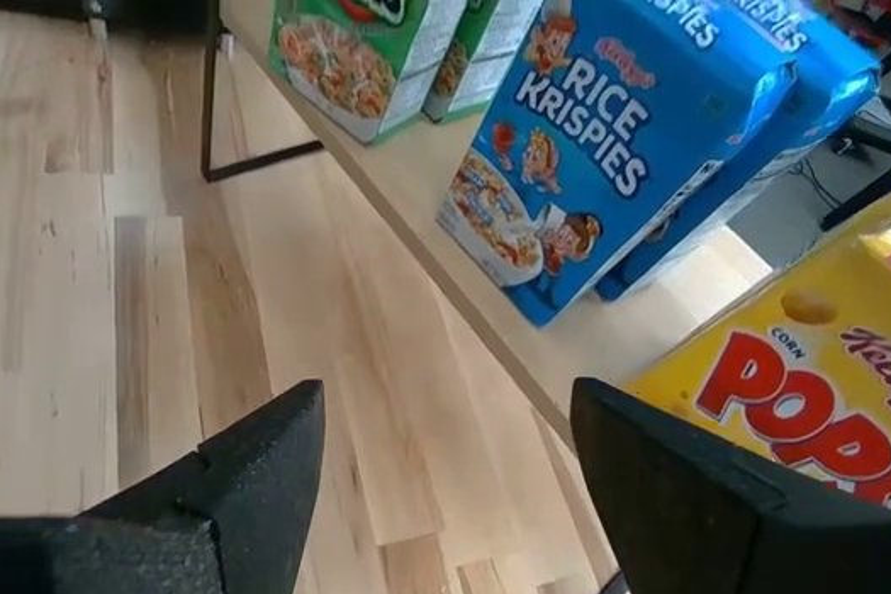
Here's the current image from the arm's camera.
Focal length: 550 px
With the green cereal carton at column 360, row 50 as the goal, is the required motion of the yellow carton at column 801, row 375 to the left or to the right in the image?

left

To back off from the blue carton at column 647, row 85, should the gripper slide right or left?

left

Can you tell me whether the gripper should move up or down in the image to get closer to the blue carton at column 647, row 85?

up

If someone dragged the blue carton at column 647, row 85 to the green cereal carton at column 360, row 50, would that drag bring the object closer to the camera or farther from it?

farther

